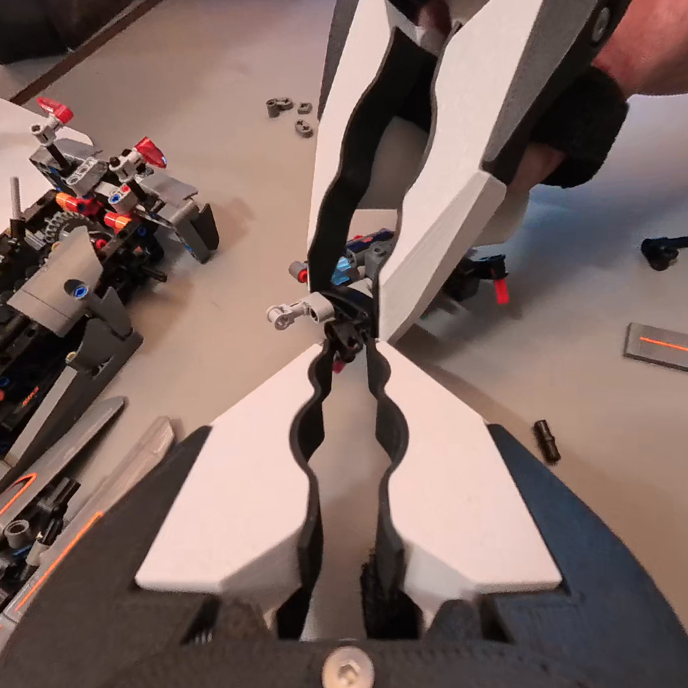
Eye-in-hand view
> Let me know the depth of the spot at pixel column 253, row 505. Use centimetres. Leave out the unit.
7.3
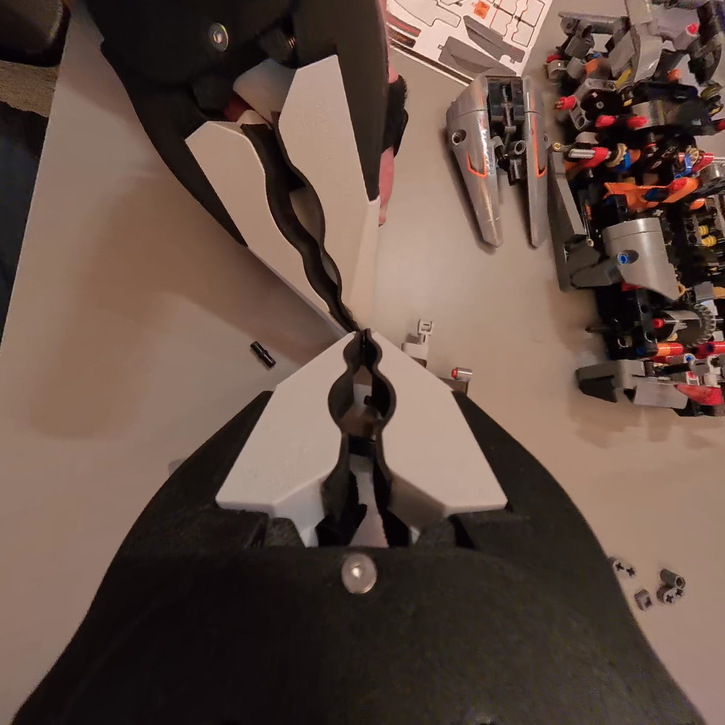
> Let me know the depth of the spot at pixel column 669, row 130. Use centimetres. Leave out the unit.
18.5
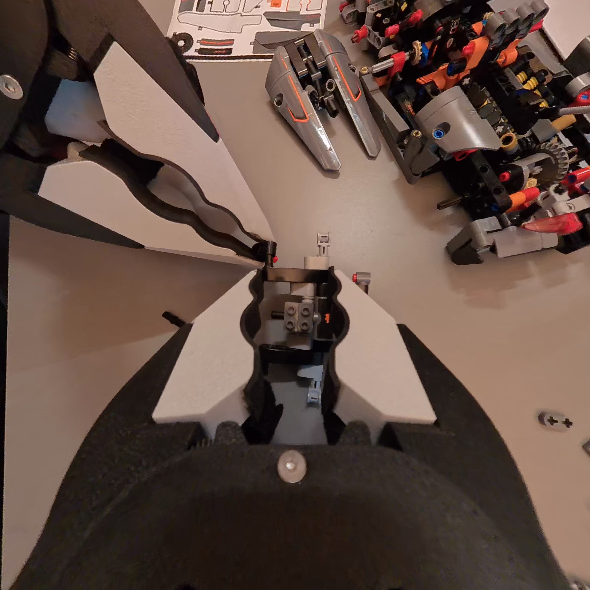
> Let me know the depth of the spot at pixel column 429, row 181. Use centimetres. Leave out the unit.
18.2
